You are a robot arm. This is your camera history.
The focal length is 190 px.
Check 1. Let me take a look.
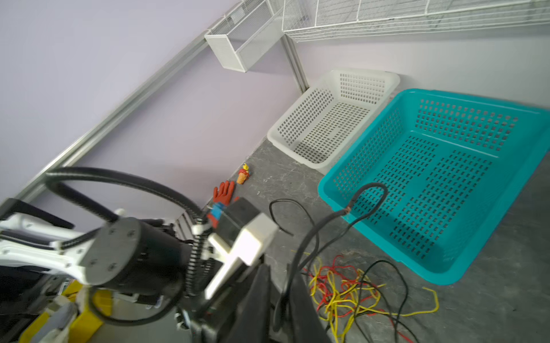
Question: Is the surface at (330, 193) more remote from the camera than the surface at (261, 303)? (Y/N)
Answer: Y.

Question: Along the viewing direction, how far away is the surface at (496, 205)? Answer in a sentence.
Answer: Along the camera's viewing axis, the surface at (496, 205) is 11.2 in out.

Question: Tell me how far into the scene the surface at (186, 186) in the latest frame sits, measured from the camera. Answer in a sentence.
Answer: Looking through the camera, the surface at (186, 186) in the latest frame is about 29.0 in away.

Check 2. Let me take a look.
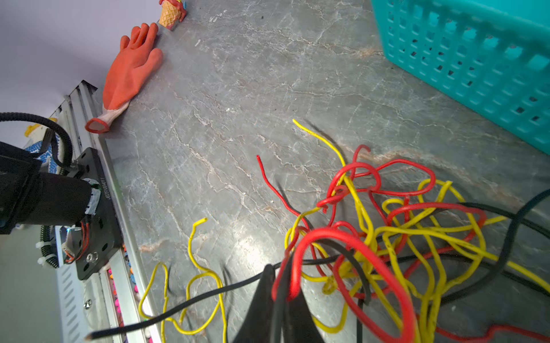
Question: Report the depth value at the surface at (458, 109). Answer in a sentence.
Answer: By my estimate, the surface at (458, 109) is 6.4 in from the camera.

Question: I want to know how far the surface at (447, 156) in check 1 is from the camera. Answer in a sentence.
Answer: Along the camera's viewing axis, the surface at (447, 156) in check 1 is 17.8 in out.

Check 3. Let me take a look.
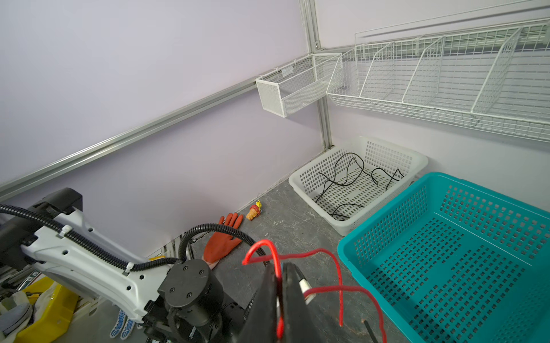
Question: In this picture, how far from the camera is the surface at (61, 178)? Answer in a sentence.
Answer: Seen from the camera, the surface at (61, 178) lies at a depth of 19.6 in.

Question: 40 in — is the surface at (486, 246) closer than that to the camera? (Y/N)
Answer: Y.

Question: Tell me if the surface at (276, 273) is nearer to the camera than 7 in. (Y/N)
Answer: Y.

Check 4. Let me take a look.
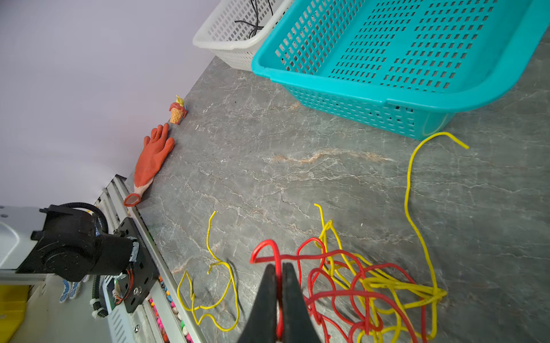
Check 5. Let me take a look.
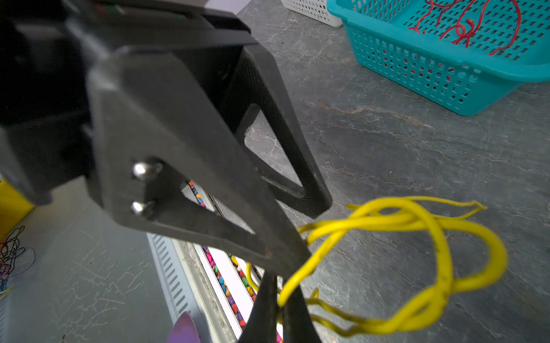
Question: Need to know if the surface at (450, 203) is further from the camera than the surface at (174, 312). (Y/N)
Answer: N.

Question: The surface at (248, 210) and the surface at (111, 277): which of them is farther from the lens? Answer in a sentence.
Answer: In terms of distance to the camera, between the surface at (248, 210) and the surface at (111, 277) the larger belongs to the surface at (111, 277).

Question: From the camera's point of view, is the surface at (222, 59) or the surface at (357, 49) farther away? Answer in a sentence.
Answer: In this photo, of the surface at (357, 49) and the surface at (222, 59), the more distant one is the surface at (357, 49).

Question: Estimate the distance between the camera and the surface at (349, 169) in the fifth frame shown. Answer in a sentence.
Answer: The distance between the lens and the surface at (349, 169) in the fifth frame shown is 10.9 in.

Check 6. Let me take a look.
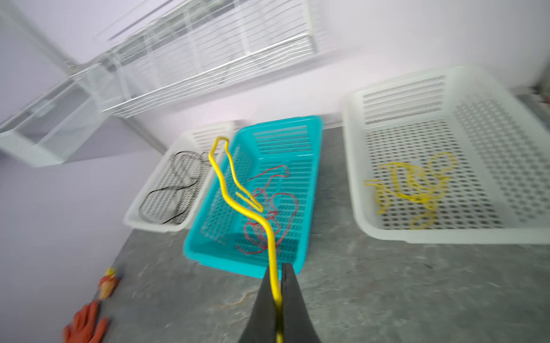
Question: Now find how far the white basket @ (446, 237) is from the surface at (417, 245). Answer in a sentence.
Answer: A straight line from the surface at (417, 245) to the white basket @ (446, 237) would be 4.2 in long.

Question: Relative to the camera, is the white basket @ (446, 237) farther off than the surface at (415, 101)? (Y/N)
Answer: N.

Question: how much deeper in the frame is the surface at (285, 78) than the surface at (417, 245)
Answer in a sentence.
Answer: Relative to the camera, the surface at (285, 78) is deeper than the surface at (417, 245) by 7.9 in.

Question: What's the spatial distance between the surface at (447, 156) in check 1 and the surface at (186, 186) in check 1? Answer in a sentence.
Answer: The surface at (447, 156) in check 1 and the surface at (186, 186) in check 1 sit about 31.7 in from each other.

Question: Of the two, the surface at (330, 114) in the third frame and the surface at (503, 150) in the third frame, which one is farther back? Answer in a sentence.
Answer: From the camera's viewpoint, the farther of the surface at (330, 114) in the third frame and the surface at (503, 150) in the third frame is the surface at (330, 114) in the third frame.

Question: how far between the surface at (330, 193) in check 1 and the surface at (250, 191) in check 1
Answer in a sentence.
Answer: As the crow flies, the surface at (330, 193) in check 1 to the surface at (250, 191) in check 1 is 12.7 in.

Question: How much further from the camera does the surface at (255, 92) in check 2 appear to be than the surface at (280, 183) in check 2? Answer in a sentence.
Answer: Along the viewing axis, the surface at (255, 92) in check 2 lies beyond the surface at (280, 183) in check 2 by 2.0 in.

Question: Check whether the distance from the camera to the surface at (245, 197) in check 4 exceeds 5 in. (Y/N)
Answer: Y.

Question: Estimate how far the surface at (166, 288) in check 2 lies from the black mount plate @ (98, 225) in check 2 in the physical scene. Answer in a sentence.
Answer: Between the black mount plate @ (98, 225) in check 2 and the surface at (166, 288) in check 2, the distance is 5.7 in.

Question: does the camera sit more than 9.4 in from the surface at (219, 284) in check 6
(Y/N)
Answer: Y.

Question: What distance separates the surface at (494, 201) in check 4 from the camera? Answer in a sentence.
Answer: The distance from the camera to the surface at (494, 201) in check 4 is 6.9 in.

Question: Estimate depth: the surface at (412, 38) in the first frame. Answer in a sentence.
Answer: The distance between the camera and the surface at (412, 38) in the first frame comes out to 19.1 in.

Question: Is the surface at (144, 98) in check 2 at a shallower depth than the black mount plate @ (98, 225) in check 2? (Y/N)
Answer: N.

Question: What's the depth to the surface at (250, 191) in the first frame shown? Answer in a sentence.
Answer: The distance between the lens and the surface at (250, 191) in the first frame shown is 26.8 in.

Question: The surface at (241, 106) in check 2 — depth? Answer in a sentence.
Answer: From where the picture was taken, the surface at (241, 106) in check 2 is about 9.8 in away.

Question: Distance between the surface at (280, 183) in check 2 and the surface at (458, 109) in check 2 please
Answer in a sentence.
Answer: The real-world distance between the surface at (280, 183) in check 2 and the surface at (458, 109) in check 2 is approximately 6.5 in.

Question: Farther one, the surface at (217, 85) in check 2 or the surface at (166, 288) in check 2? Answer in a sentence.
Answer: For the surface at (217, 85) in check 2 versus the surface at (166, 288) in check 2, the deeper object is the surface at (217, 85) in check 2.

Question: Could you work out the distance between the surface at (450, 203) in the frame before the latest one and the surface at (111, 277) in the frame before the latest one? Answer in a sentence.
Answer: The direct distance between the surface at (450, 203) in the frame before the latest one and the surface at (111, 277) in the frame before the latest one works out to 20.9 in.

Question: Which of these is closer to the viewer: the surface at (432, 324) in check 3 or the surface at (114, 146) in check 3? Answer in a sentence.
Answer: In the depth comparison of the surface at (432, 324) in check 3 and the surface at (114, 146) in check 3, the closer one is the surface at (432, 324) in check 3.

